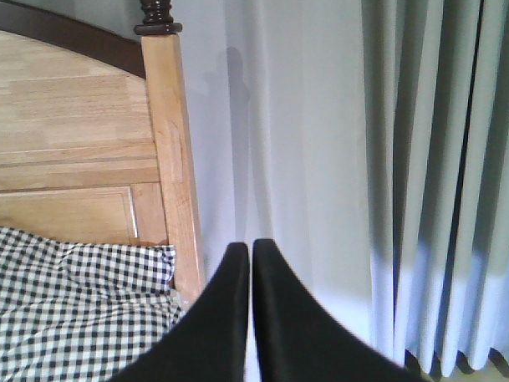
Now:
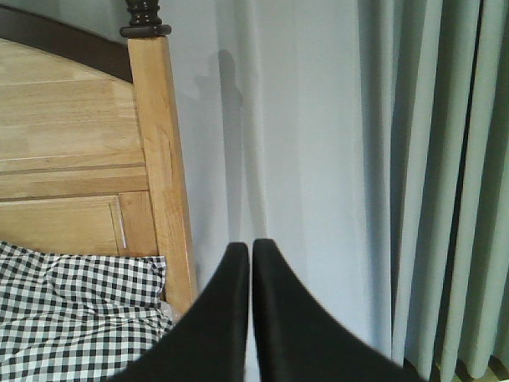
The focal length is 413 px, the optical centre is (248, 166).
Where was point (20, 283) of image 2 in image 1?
[37, 269]
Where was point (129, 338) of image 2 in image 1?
[142, 322]
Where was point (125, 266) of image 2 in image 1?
[137, 254]
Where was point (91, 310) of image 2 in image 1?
[104, 295]
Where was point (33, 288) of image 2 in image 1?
[49, 274]
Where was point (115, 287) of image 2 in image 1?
[127, 274]
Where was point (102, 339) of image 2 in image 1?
[115, 322]
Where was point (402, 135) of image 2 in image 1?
[404, 132]
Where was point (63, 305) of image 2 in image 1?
[78, 290]
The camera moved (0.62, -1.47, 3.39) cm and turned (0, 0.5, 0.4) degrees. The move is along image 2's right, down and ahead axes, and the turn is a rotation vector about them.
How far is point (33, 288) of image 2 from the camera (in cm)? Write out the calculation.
Same point in image 1: (49, 274)
Lens distortion: small
Without the rotation = (49, 274) rotated by (0, -0.5, -0.4) degrees = (45, 276)
Parallax in x = 45 - 33 = 12 px
Pixels from centre = 45 - 248 = -203 px
Depth = (focal length · move right - pixels from centre · move ahead) / parallax = (413 · 0.62 - (-203) · 3.39) / 12 = (256.06 - (-688.17)) / 12 = 944.23 / 12 = 78.7 cm
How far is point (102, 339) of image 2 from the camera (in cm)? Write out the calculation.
Same point in image 1: (115, 322)
Lens distortion: small
Without the rotation = (115, 322) rotated by (0, -0.5, -0.4) degrees = (112, 323)
Parallax in y = 323 - 339 = -16 px
Pixels from centre = 323 - 166 = 157 px
Depth = (focal length · move down - pixels from centre · move ahead) / parallax = (413 · (-1.47) - 157 · 3.39) / (-16) = (-607.11 - 532.23) / (-16) = -1139.34 / (-16) = 71.2 cm
